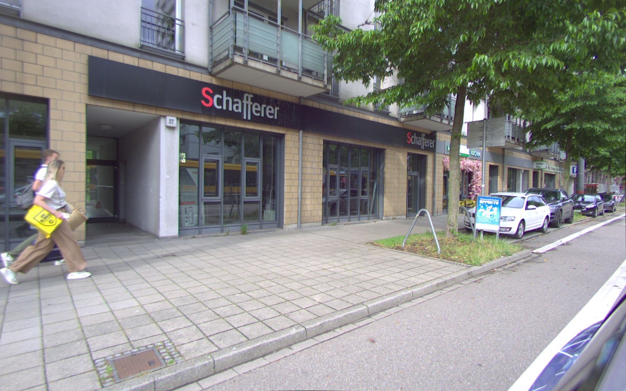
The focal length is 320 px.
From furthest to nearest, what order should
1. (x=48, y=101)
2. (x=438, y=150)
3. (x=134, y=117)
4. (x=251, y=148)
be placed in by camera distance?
1. (x=251, y=148)
2. (x=438, y=150)
3. (x=134, y=117)
4. (x=48, y=101)

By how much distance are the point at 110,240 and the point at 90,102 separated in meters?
3.10

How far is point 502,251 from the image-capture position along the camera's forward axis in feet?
24.8

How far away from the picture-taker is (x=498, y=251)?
7.50 m

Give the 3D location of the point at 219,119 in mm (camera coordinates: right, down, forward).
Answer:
(-2449, -1905, 8834)

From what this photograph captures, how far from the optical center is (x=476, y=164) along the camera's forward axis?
746 inches

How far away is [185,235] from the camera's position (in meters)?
8.53

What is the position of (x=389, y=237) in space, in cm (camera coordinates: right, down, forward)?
(226, 122, 902)

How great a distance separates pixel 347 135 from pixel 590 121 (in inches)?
531

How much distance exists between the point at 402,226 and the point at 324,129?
14.3 ft

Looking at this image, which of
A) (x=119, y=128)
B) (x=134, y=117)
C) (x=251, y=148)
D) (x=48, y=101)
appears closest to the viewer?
(x=48, y=101)

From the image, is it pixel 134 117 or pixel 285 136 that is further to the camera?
pixel 285 136

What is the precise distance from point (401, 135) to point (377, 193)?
2660 millimetres

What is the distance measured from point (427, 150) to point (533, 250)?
837cm

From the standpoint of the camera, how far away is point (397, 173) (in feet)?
46.9

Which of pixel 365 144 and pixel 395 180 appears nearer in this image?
pixel 365 144

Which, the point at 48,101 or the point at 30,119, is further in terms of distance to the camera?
the point at 30,119

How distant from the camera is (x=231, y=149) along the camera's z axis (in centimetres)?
1837

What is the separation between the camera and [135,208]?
9.92m

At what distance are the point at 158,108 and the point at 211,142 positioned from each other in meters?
9.93

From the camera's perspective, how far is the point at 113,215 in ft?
39.0

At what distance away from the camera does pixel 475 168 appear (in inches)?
770

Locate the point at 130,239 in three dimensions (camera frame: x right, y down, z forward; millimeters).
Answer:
(-4294, 1117, 7807)
